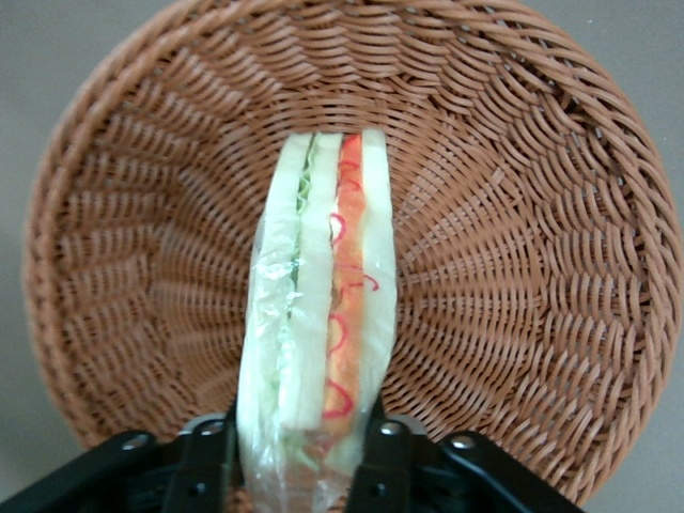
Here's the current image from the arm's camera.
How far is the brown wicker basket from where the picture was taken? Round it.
Somewhere near 22 cm.
